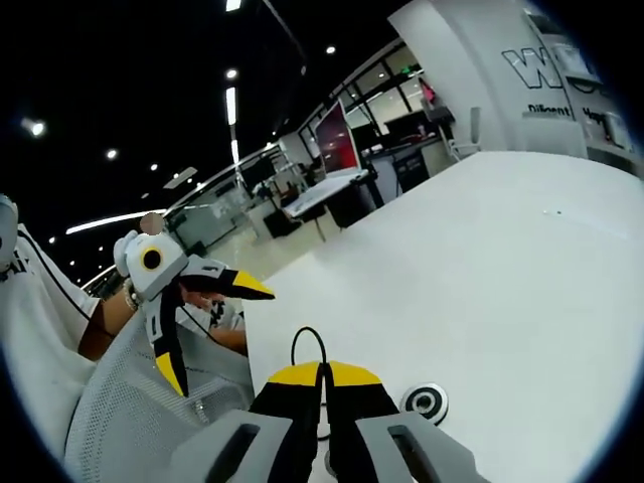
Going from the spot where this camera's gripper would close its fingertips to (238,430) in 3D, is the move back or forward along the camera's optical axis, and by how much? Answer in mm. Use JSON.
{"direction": "back", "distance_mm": 82}

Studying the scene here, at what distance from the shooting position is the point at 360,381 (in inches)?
3.13

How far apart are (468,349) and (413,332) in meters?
0.069

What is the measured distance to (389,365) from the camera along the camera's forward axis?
193 millimetres

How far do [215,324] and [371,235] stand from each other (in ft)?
1.870

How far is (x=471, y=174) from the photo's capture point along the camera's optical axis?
1.660ft

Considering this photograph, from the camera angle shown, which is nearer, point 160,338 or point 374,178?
point 160,338

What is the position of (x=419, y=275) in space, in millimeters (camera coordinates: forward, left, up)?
(289, -138, -27)

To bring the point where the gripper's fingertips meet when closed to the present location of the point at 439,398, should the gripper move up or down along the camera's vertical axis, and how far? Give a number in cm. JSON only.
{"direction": "down", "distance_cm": 5.1}

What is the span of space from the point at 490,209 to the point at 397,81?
309.3cm

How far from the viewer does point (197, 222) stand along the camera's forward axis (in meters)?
4.042

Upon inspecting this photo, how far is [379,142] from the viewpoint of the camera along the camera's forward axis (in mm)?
2155

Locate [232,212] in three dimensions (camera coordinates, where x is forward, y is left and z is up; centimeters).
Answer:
(422.9, 198.3, 95.0)

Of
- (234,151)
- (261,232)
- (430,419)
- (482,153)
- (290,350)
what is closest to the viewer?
(430,419)

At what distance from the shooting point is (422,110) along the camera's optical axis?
1.933 metres

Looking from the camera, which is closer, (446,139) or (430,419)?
(430,419)

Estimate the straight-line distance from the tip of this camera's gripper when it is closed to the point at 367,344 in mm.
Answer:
122

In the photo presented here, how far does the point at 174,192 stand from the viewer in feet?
12.595

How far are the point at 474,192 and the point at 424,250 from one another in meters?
0.256

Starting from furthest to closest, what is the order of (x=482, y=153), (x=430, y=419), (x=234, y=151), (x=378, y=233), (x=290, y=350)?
(x=234, y=151) → (x=482, y=153) → (x=378, y=233) → (x=290, y=350) → (x=430, y=419)

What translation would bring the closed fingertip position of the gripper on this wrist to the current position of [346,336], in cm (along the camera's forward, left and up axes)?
(13.2, -2.4, -4.0)

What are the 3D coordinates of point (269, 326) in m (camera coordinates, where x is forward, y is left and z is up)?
(0.349, 0.097, -0.122)

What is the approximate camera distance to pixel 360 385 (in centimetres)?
7.7

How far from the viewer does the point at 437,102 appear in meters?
1.538

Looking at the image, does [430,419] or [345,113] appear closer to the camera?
[430,419]

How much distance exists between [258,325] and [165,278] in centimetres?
20.7

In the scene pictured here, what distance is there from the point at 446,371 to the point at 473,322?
6.4 cm
